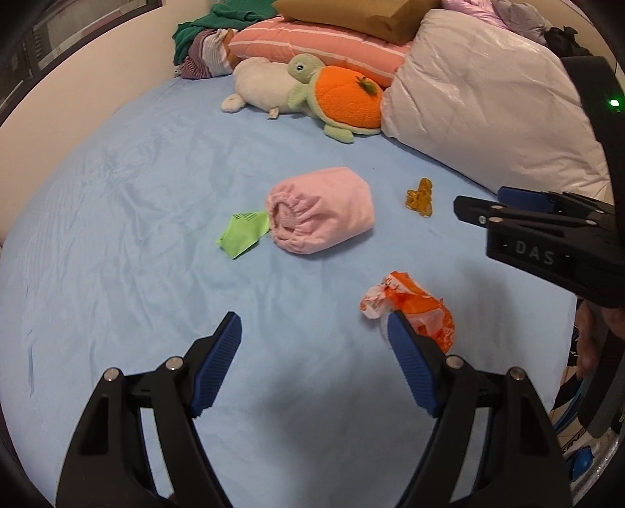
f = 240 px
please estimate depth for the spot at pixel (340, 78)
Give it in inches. I'd estimate 13.7 inches.
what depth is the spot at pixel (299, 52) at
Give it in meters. Around 0.411 meters.
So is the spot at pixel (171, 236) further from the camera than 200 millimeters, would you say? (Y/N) Y
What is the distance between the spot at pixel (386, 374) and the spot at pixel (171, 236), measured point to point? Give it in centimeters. It comes to 32.1 centimeters.
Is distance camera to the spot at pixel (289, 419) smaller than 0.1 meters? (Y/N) N
